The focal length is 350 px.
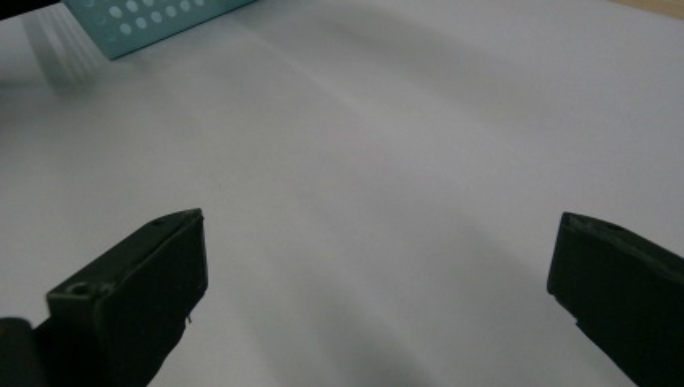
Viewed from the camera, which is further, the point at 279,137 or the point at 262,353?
the point at 279,137

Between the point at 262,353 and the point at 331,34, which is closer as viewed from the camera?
the point at 262,353

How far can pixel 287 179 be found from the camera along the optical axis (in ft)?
0.725

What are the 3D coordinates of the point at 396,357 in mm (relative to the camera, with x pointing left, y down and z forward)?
(-23, 71, 151)

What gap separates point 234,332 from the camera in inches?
6.49

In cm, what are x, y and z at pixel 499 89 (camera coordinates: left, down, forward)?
(-11.4, -7.5, 25.3)

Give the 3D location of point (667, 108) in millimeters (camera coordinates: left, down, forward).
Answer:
(-209, -54, 224)

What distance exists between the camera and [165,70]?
1.055ft

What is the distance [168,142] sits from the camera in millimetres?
256

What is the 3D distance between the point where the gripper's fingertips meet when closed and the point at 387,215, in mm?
86

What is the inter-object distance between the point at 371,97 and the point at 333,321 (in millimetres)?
167

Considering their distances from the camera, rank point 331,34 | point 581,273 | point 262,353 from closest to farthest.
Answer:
point 581,273, point 262,353, point 331,34

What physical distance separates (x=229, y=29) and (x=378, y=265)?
0.302 meters

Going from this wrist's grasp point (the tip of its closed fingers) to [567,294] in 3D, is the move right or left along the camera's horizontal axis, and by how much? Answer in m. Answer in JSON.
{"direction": "right", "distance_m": 0.039}

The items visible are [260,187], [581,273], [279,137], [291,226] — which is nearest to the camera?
[581,273]

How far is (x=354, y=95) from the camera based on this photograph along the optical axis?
266 mm

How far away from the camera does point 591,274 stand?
68 millimetres

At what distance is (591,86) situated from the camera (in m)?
0.245

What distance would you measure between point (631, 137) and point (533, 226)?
0.097 metres

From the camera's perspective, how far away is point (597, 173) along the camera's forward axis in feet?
0.650

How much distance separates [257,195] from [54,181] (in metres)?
0.154

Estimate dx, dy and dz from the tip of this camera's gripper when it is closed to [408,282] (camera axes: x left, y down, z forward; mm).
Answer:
(-24, 37, 58)

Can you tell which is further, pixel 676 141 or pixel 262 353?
pixel 676 141

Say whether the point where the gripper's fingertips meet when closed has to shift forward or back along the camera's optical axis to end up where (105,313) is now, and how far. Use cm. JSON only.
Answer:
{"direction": "back", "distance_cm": 5.6}

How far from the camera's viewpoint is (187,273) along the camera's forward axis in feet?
0.263

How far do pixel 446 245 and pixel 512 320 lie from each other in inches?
1.76

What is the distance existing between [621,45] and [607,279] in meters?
0.296
